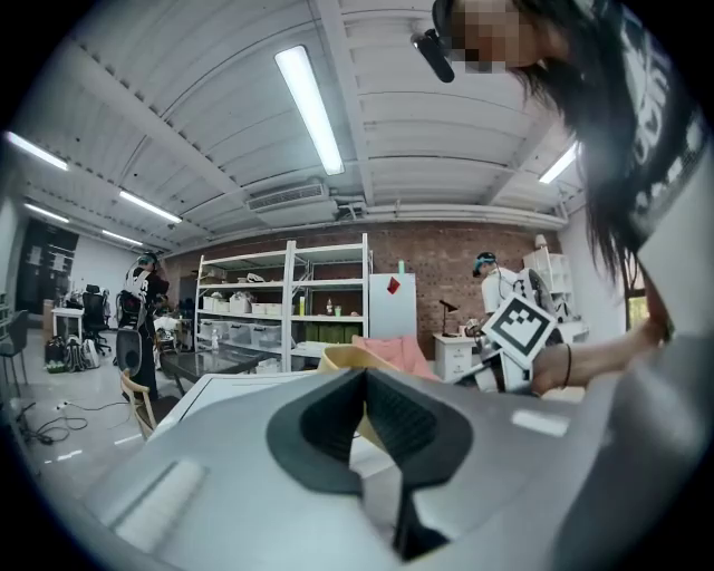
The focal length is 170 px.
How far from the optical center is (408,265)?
2.48 meters

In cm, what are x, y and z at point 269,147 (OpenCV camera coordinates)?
(-104.0, -159.6, 148.9)

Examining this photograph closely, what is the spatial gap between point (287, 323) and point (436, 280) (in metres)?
2.15

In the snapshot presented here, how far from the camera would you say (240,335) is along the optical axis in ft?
6.44

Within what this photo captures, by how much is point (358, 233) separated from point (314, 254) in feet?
2.87

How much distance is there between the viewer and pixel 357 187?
2.34m

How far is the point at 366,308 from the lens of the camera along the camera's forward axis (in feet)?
5.96

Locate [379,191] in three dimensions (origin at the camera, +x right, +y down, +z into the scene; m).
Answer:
(0.313, -1.445, 2.373)

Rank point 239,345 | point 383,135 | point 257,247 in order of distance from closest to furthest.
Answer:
point 383,135, point 239,345, point 257,247

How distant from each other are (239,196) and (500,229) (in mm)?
4290

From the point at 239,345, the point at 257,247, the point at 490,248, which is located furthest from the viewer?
the point at 257,247

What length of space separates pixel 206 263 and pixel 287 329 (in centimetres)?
210.8

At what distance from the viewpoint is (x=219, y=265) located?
2.61 m

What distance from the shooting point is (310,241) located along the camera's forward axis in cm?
279.8

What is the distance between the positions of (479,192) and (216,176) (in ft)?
12.67

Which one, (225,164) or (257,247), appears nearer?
(225,164)

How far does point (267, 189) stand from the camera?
2214 millimetres

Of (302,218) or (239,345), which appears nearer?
(239,345)

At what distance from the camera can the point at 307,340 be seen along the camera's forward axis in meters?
2.12

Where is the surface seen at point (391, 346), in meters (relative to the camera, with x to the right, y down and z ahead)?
(0.304, 0.587, 1.552)

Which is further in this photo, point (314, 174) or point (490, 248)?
point (490, 248)

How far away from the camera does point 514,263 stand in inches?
86.97

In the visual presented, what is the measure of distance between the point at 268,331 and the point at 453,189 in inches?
130.34
